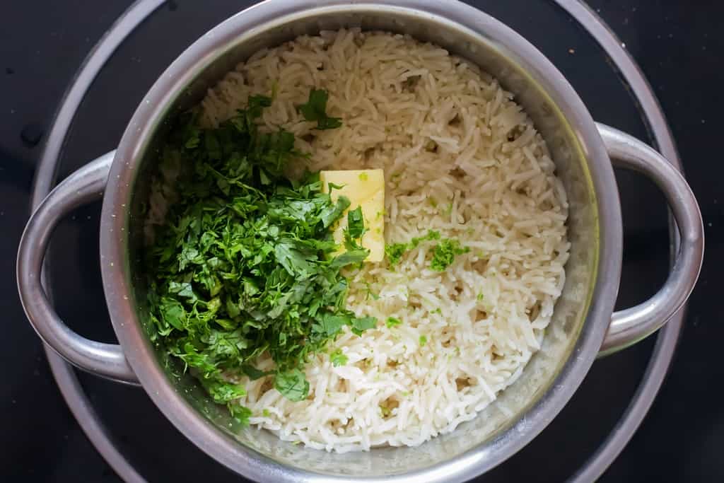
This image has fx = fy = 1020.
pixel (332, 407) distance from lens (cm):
36.1
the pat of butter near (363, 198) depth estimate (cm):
35.7
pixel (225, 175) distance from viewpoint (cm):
35.7
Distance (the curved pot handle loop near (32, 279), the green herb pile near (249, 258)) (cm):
7.1
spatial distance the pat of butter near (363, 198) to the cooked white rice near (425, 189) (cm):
2.4
